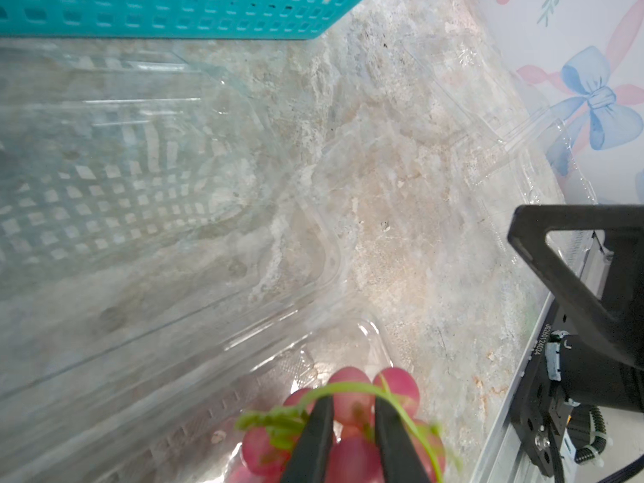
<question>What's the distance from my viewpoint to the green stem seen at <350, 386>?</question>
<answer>roughly 4 inches</answer>
